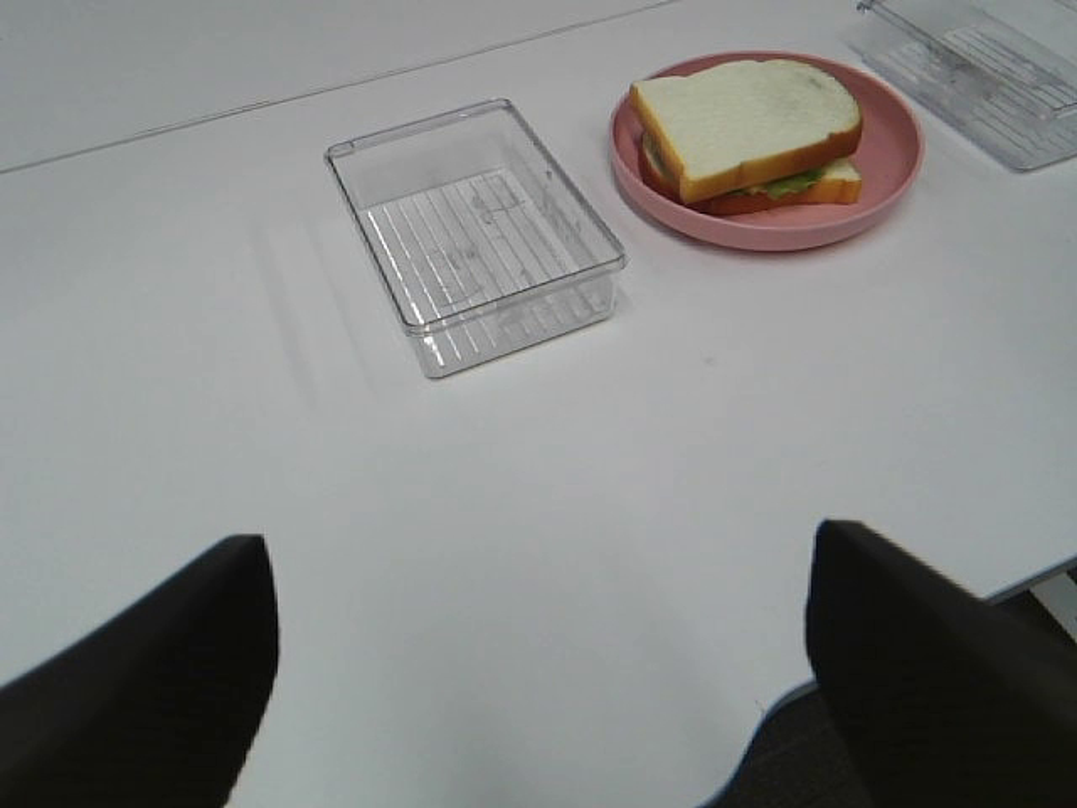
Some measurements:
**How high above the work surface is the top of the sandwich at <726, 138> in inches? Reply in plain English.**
Measured up from the work surface, the highest point of the sandwich at <726, 138> is at 2.1 inches.

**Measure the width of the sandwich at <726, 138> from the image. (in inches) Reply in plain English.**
The real-world width of the sandwich at <726, 138> is close to 5.6 inches.

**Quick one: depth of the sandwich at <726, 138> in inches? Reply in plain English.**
From the lens, the sandwich at <726, 138> is about 20.9 inches away.

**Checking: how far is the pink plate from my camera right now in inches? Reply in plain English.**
The estimated depth of the pink plate from the camera is 22.5 inches.

